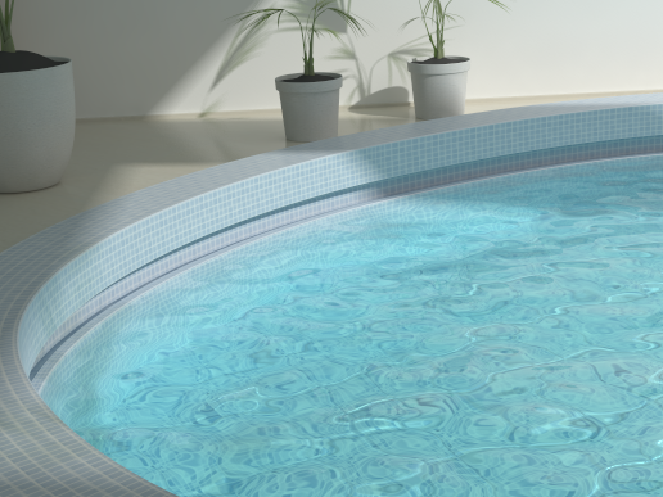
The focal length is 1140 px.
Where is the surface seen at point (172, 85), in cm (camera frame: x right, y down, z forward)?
(-109, -112, 780)

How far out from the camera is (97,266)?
186 inches

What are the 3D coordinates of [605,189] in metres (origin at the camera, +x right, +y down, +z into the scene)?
(1.57, -0.34, 6.49)

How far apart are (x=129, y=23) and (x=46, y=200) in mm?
2289

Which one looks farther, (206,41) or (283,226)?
(206,41)

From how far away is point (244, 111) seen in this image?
7858 millimetres

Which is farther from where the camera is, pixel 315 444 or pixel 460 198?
pixel 460 198

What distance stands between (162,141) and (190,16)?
3.58 ft

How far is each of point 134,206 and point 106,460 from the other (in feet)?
8.32

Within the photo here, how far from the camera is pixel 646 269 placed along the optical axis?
5.13m

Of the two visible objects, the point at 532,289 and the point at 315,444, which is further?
the point at 532,289

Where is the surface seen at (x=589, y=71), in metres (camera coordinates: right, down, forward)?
(1.79, -1.23, 7.88)

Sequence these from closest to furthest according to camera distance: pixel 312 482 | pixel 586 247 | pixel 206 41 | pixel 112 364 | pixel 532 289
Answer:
pixel 312 482, pixel 112 364, pixel 532 289, pixel 586 247, pixel 206 41

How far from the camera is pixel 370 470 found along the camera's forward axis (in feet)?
11.3

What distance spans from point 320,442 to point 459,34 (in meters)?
4.71

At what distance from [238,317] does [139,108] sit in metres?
3.45

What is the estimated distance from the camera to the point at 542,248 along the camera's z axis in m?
5.48

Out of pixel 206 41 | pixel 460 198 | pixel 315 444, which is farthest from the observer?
pixel 206 41

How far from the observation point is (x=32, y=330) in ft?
13.3

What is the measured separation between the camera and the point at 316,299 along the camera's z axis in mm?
4936

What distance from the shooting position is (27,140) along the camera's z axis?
19.0ft

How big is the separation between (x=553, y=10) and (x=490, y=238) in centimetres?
269

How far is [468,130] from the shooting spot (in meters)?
6.67
